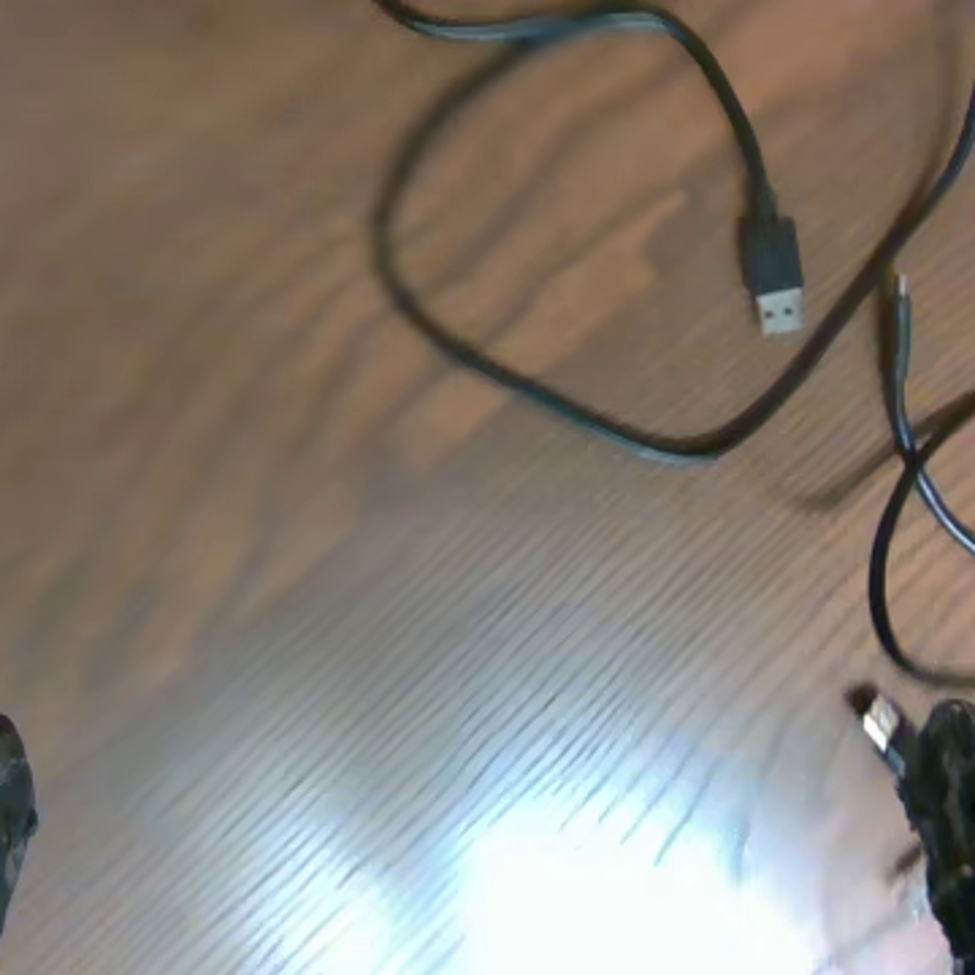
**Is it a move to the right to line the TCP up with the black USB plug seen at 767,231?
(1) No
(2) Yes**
(2)

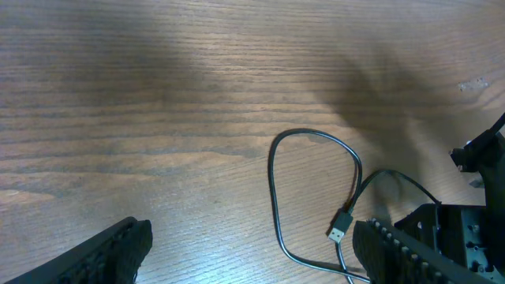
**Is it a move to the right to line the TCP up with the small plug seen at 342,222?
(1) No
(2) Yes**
(2)

